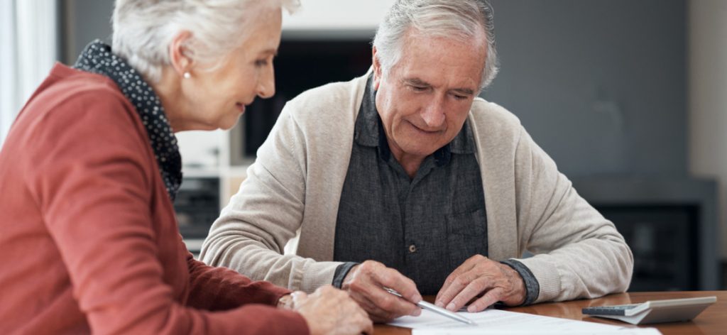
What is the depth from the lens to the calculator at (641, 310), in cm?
127.9
